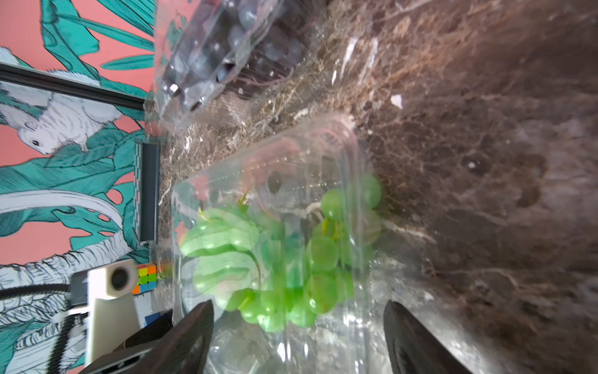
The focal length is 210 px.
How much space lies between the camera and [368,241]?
0.13 metres

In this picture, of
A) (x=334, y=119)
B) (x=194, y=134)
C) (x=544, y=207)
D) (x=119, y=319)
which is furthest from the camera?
(x=194, y=134)

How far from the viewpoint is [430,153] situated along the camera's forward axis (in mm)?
104

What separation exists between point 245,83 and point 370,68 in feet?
0.31

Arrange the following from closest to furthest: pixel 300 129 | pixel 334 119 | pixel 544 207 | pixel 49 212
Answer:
pixel 544 207
pixel 334 119
pixel 300 129
pixel 49 212

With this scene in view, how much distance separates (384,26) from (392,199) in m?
0.09

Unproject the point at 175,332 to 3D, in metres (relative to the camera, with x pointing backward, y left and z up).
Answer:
(-0.073, 0.042, -0.046)

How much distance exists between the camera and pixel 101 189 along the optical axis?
24.32 inches

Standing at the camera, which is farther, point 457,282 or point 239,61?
point 239,61

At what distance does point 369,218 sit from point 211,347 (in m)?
0.22

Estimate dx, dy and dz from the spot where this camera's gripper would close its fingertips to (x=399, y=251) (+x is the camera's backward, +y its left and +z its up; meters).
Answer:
(-0.020, -0.056, 0.020)

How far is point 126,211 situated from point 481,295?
0.82 meters

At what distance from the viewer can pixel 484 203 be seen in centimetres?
9.0

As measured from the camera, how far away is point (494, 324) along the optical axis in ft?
0.29

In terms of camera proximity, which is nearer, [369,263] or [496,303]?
[496,303]

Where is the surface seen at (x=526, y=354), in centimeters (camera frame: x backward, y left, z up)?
(-8.2, -9.0, -5.9)

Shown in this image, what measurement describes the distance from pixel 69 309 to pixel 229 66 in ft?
0.82

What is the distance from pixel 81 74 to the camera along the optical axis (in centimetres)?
57.0

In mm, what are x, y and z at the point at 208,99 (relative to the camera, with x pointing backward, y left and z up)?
(-155, 64, 64)

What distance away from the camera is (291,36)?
0.462 ft

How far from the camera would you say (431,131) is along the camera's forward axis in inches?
4.11

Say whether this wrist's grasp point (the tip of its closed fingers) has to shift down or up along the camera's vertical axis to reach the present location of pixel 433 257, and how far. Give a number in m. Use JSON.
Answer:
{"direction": "up", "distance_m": 0.020}

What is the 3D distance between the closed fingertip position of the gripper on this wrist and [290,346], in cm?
10.9

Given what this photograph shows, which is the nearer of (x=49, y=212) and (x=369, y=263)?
(x=369, y=263)

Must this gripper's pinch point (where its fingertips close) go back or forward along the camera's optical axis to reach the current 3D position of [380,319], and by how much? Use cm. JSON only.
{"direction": "forward", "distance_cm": 2.8}

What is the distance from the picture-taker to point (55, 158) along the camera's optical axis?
56.5 cm
